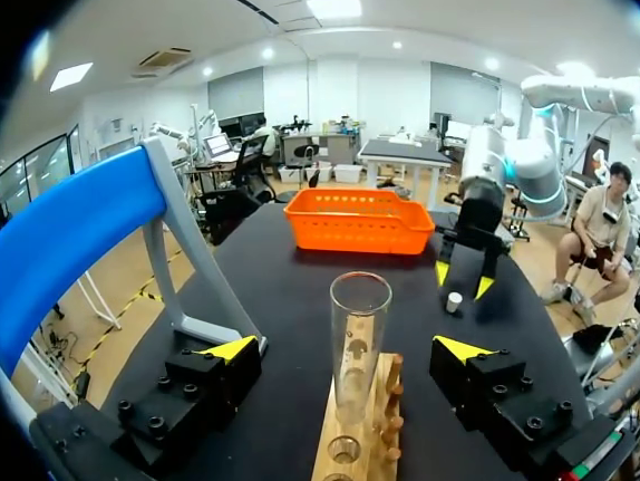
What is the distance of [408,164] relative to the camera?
1.58 meters

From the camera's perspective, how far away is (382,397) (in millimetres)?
201

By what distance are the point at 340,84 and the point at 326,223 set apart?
498.7cm

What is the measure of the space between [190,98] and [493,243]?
645.8 cm

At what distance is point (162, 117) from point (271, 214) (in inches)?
204.96

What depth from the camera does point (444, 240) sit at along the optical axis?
0.35 m

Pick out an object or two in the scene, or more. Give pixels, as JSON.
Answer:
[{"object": "clear test tube", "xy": [358, 344]}]

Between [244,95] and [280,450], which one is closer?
[280,450]

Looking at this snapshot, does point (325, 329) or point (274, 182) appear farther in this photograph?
point (274, 182)

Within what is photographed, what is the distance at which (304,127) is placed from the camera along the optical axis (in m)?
4.31

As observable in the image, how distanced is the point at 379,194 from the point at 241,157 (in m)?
1.11

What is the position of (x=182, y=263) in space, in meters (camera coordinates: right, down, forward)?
(-1.266, 0.194, 1.899)

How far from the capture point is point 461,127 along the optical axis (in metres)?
3.94

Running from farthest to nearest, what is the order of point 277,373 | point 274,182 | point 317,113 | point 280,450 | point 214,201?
point 317,113 → point 274,182 → point 214,201 → point 277,373 → point 280,450

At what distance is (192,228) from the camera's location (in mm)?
206

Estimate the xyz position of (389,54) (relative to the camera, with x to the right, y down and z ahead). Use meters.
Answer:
(1.290, -3.866, 3.585)

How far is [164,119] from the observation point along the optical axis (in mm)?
3827

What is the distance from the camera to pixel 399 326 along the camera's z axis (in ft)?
0.99
